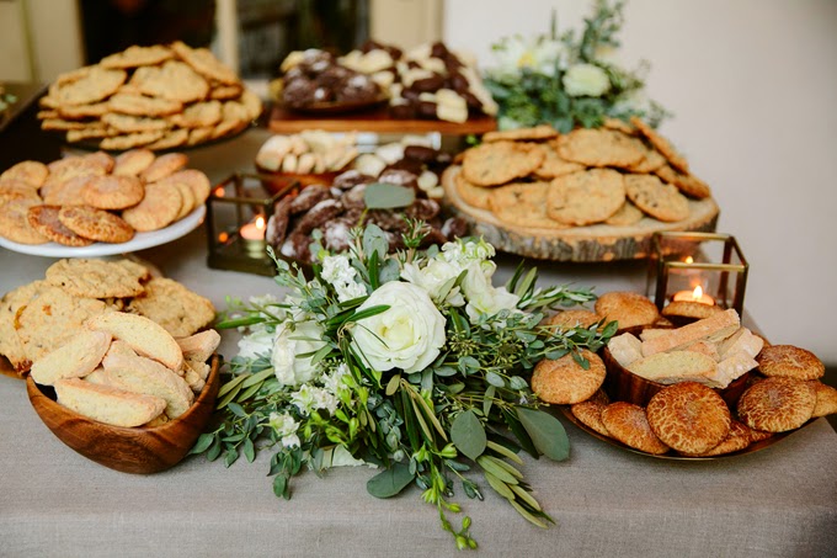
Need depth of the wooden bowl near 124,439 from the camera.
1051 mm
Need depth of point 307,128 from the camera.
1711 mm
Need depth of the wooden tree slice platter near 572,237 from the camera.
1396 mm
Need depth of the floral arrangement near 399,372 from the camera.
1114 mm
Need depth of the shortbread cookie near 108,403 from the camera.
1051 mm
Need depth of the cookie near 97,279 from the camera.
1205 mm
